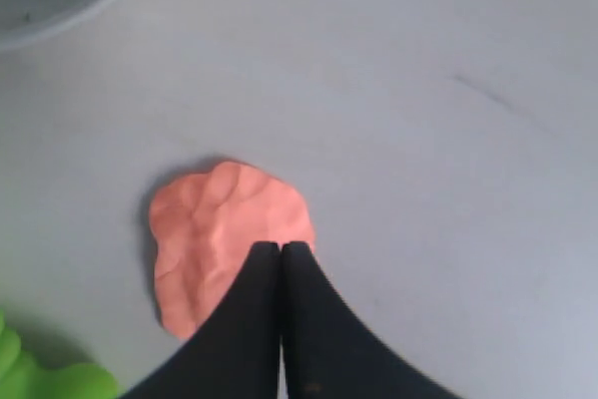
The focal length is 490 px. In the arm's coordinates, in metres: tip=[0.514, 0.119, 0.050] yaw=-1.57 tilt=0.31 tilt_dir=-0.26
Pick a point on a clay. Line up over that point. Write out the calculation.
Clay: pixel (209, 216)
Going straight down, the gripper lands at: (262, 218)
Error right in the image: about -0.020 m
Error up in the image: about 0.001 m
Image right, in the arm's axes = (cos(yaw), sin(yaw)) = (cos(-1.57), sin(-1.57)) = (0.001, -1.000)
Image up, in the arm's axes = (-sin(yaw), cos(yaw)) = (1.000, 0.001)
Move = error right * image right + error up * image up = -0.020 * (0.001, -1.000) + 0.001 * (1.000, 0.001) = (0.001, 0.020) m
New position = tip + move = (0.514, 0.119) + (0.001, 0.020) = (0.515, 0.139) m
Distance to move = sqrt(0.001^2 + 0.020^2) = 0.02002 m
Lined up to begin with (within 0.02 m)? 0.02002 >= 0.02, so no
